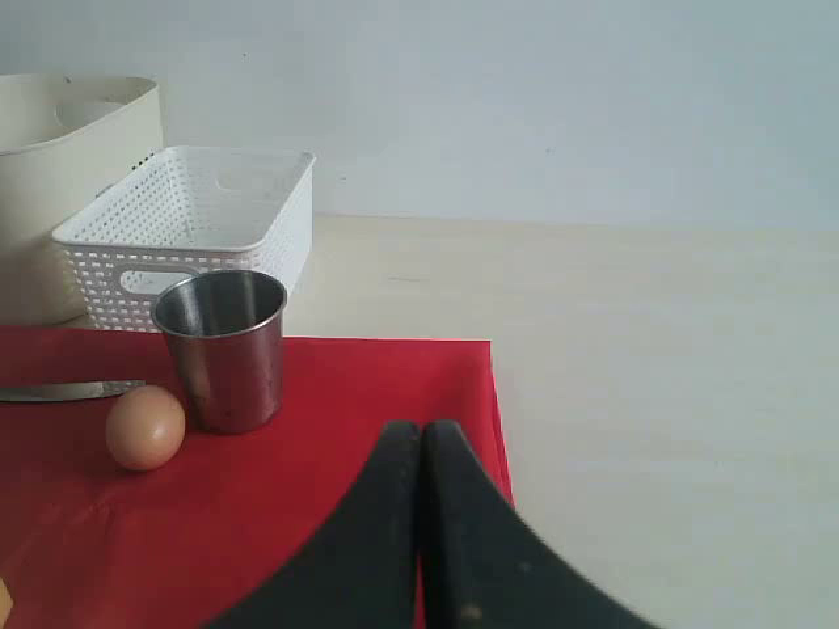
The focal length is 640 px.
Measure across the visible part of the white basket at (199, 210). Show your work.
True span ~ 20.4 cm
Opposite edges: (72, 265), (311, 196)
Span in the image = sqrt((311 - 72)**2 + (265 - 196)**2) = 249 px
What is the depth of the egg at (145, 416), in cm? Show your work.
True span ~ 4.9 cm
Opposite edges: (145, 385), (145, 469)
Span in the image = 469 - 385 = 84 px
Depth = focal length * true span / span in the image = 640 * 4.9 / 84 = 37.3 cm
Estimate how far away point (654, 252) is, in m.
0.638
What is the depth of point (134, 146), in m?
0.554
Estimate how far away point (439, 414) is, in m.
0.411
